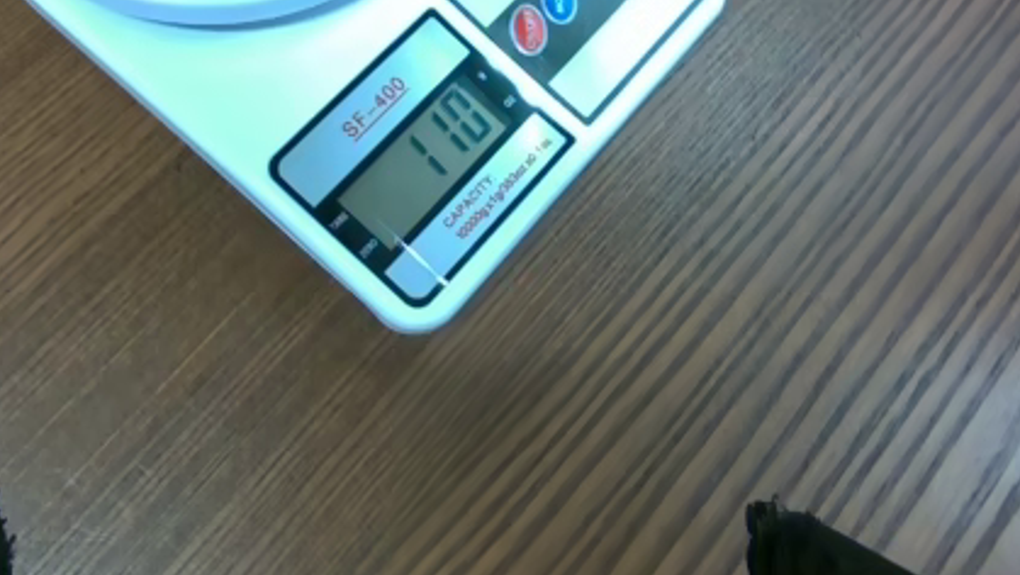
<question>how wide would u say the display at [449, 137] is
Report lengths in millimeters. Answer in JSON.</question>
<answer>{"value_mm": 20}</answer>
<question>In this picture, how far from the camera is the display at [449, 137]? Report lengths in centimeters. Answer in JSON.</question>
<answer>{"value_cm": 21.5}</answer>
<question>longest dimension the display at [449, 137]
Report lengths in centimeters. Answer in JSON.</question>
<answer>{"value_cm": 4.9}</answer>
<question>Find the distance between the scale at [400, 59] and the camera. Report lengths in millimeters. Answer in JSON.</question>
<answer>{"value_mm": 218}</answer>
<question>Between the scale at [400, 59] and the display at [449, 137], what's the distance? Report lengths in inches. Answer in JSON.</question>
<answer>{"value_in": 1.0}</answer>
